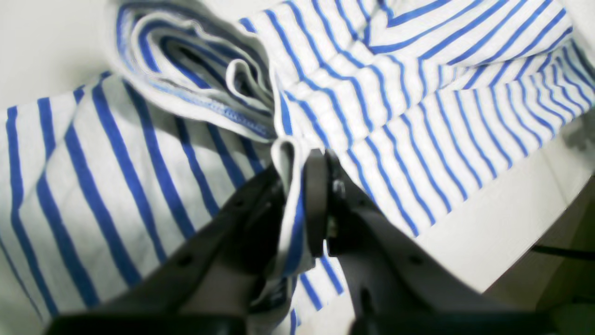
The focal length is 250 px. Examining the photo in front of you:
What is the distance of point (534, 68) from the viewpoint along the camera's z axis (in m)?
0.229

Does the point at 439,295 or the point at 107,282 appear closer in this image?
the point at 439,295

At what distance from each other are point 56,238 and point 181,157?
0.267ft

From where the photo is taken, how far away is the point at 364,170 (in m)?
0.176

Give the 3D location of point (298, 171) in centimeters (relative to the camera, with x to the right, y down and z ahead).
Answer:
(-0.1, 0.1, 9.6)

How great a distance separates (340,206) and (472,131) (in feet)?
0.574

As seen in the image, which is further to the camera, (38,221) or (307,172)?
(38,221)

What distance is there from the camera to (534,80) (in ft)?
0.753

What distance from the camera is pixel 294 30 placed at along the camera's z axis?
163 millimetres

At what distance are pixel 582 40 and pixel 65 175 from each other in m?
0.461

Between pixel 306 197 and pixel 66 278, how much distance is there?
0.502 ft

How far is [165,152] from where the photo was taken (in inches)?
5.91

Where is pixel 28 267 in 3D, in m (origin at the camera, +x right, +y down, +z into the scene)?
(-0.152, 0.054, 0.137)

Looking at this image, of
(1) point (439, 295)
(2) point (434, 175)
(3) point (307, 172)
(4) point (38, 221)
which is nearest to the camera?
(1) point (439, 295)

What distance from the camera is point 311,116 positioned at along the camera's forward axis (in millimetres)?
157

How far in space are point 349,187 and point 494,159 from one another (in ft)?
0.583

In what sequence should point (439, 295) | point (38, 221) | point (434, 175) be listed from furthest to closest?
point (434, 175), point (38, 221), point (439, 295)

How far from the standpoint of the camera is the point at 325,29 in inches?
6.62

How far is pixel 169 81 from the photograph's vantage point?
0.129 meters

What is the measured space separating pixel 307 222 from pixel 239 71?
0.086 m

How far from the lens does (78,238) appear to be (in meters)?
0.142

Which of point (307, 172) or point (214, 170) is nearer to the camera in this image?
point (307, 172)

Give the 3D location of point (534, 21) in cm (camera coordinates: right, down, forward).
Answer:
(19.6, -12.5, 20.8)
